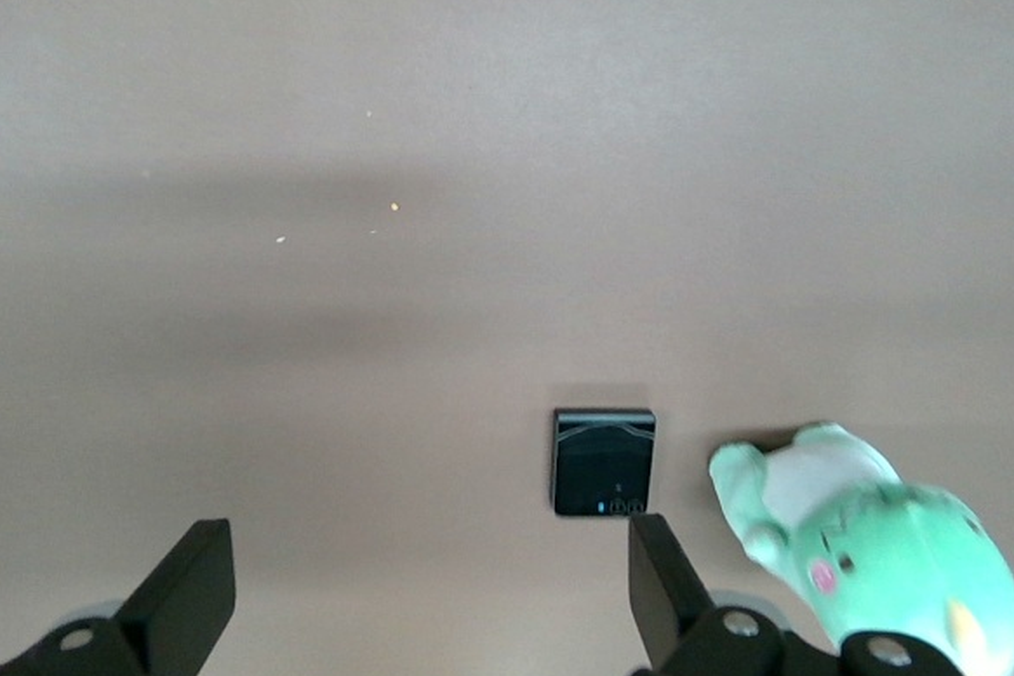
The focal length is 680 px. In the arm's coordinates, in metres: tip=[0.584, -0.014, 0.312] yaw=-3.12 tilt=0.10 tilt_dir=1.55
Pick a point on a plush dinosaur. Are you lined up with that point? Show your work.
Plush dinosaur: at (879, 551)
Spot straight below the gripper: (456, 275)
Offset right in the image ≈ 0.213 m
Offset up in the image ≈ -0.112 m
Image right, in the arm's axes = (cos(yaw), sin(yaw)) = (cos(-3.12), sin(-3.12)) = (-1.000, -0.022)
Image up, in the arm's axes = (-sin(yaw), cos(yaw)) = (0.022, -1.000)
Move = offset right × image right + offset up × image up = 0.213 × (-1.000, -0.022) + (-0.112) × (0.022, -1.000) = (-0.215, 0.107) m
New position = tip + move = (0.584, -0.014) + (-0.215, 0.107) = (0.369, 0.093) m
Distance to move = √((-0.215)² + 0.107²) = 0.240 m
Lined up (within 0.02 m)? 0.240 ≥ 0.02, so no
